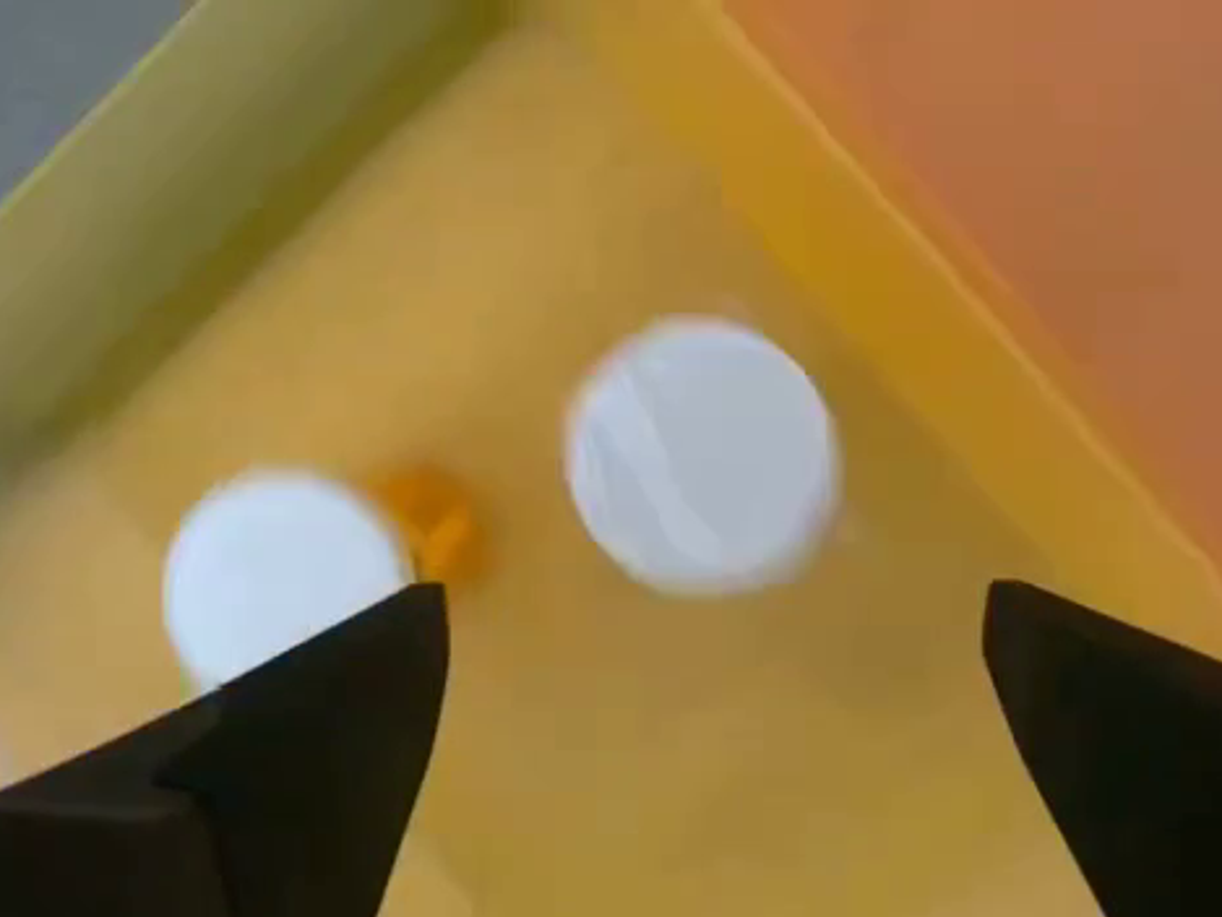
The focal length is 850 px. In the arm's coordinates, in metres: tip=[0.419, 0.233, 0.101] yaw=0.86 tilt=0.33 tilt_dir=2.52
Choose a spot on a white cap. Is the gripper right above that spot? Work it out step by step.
White cap: pixel (699, 457)
Going straight down, the gripper lands at: (711, 585)
Gap right in the image ≈ -0.002 m
Gap up in the image ≈ 0.022 m
Image right, in the arm's axes = (cos(yaw), sin(yaw)) = (cos(0.86), sin(0.86)) = (0.652, 0.758)
Image up, in the arm's axes = (-sin(yaw), cos(yaw)) = (-0.758, 0.652)
Move = gap right × image right + gap up × image up = -0.002 × (0.652, 0.758) + 0.022 × (-0.758, 0.652) = (-0.018, 0.013) m
Goal = tip + move = (0.419, 0.233) + (-0.018, 0.013) = (0.401, 0.246) m
Distance to move = √((-0.018)² + 0.013²) = 0.022 m
Lined up (within 0.02 m)? 0.022 ≥ 0.02, so no
